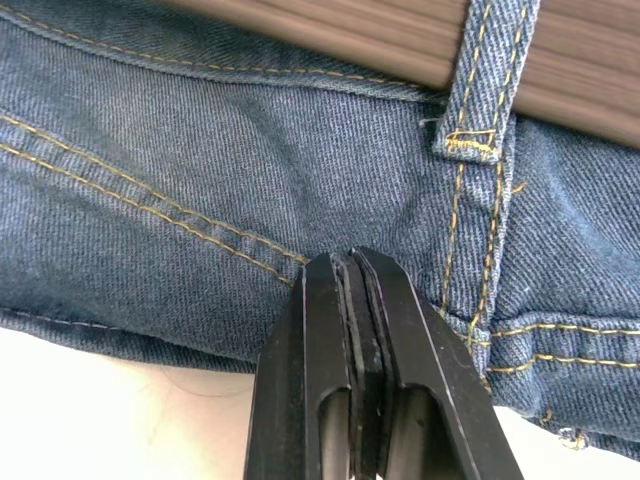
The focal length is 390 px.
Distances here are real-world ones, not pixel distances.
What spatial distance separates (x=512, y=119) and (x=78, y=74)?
115 mm

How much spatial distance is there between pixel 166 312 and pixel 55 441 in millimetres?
54

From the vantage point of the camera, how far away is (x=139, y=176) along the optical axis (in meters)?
0.100

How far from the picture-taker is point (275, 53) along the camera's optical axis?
0.102 m

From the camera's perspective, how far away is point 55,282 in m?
0.097

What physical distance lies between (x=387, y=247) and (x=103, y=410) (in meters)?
0.091

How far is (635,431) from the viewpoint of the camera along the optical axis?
0.088m

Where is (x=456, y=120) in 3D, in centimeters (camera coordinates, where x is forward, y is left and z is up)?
(8.9, -3.1, 2.6)

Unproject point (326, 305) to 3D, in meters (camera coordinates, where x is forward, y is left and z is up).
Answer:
(0.069, -0.002, -0.013)

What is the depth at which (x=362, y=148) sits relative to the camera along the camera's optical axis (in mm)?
97

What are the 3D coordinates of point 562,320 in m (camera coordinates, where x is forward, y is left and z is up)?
(0.085, -0.054, -0.019)

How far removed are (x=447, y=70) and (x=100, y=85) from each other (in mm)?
92

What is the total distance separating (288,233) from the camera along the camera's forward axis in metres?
0.099

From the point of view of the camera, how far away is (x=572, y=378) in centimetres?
8.5

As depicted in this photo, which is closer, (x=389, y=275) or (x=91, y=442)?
(x=389, y=275)

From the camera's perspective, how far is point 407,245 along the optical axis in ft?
0.305

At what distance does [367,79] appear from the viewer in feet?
0.316

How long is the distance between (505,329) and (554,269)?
0.018m

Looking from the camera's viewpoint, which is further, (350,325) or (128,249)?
(128,249)

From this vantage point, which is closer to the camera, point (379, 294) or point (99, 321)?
point (379, 294)

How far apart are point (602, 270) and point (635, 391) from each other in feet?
0.087
